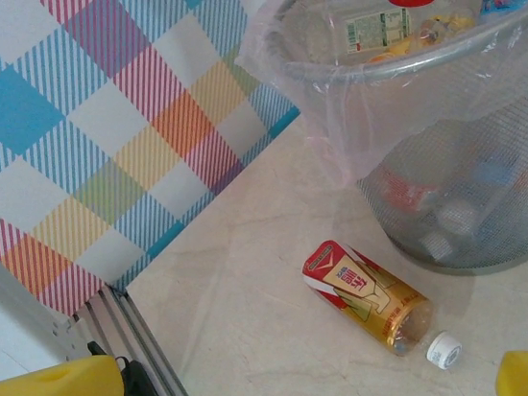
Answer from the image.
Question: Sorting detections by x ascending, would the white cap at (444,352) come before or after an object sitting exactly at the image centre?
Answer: after

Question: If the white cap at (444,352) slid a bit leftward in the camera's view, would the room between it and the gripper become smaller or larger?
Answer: smaller

